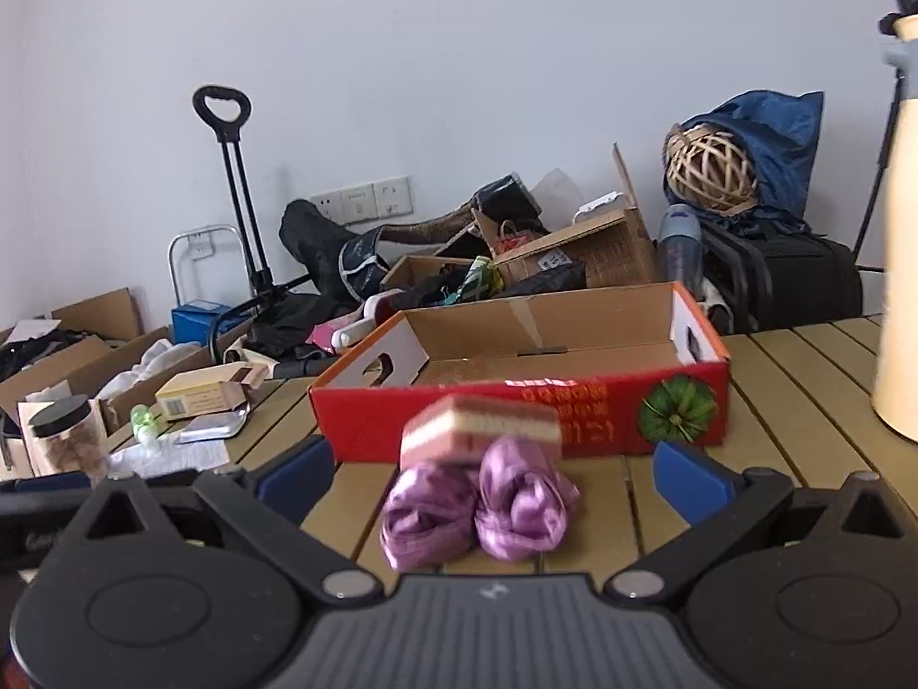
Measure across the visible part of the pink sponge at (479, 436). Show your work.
Real size: about 3.4 cm
Endpoints: (478, 397), (480, 458)
Apparent size = sqrt((480 - 478)^2 + (458 - 397)^2) = 61 px
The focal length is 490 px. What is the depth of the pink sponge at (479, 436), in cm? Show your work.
Depth = focal length * real size / apparent size = 490 * 3.4 / 61 = 27.3 cm
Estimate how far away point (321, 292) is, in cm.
108.8
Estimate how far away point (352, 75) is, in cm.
105.2
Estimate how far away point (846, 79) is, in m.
0.898
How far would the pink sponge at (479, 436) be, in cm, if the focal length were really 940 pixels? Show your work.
Depth = focal length * real size / apparent size = 940 * 3.4 / 61 = 52.4 cm
